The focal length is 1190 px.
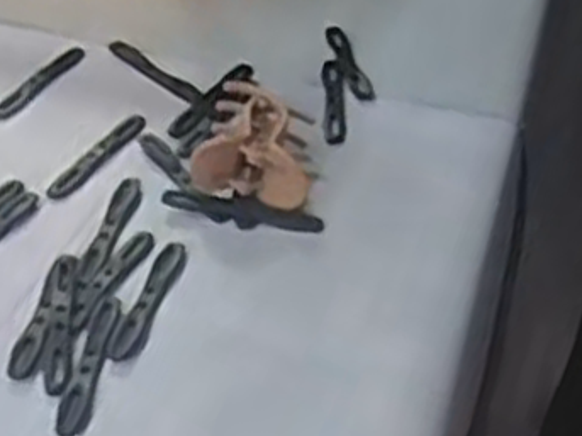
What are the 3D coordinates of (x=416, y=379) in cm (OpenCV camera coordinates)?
(4.6, 5.9, 43.4)

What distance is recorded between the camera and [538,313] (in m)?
1.20

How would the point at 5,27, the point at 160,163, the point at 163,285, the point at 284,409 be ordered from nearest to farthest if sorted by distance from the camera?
the point at 284,409 < the point at 163,285 < the point at 160,163 < the point at 5,27

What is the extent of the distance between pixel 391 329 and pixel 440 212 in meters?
0.08

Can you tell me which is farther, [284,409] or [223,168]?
[223,168]

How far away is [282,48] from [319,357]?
0.23 meters

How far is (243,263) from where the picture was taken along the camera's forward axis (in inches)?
19.23

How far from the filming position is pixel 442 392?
0.43 metres

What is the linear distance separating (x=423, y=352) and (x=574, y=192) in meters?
0.78

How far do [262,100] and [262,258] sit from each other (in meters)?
0.08

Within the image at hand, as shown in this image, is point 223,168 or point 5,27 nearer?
point 223,168

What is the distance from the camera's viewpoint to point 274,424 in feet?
1.38

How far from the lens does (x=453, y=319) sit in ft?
1.53

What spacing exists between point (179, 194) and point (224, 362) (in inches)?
3.89

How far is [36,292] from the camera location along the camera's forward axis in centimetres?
46.4

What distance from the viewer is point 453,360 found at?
0.45 m

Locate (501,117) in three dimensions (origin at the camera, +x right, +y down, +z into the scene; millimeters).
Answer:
(101, -48, 572)

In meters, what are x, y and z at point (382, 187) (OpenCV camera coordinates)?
(0.041, -0.014, 0.532)

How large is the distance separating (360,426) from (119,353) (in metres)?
0.10

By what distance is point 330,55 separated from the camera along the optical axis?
607 mm

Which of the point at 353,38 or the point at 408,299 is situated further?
the point at 353,38

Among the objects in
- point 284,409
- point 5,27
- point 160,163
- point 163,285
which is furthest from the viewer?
point 5,27

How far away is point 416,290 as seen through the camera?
0.48 m
